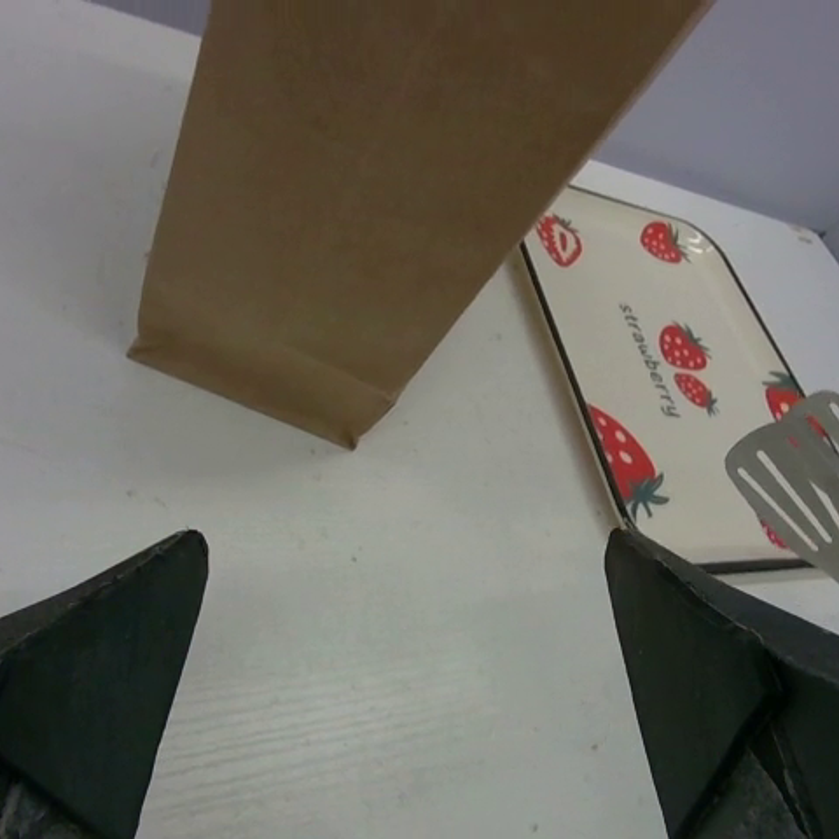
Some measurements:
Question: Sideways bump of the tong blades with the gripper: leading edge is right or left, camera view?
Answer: right

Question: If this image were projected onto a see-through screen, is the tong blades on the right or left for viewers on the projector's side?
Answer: right

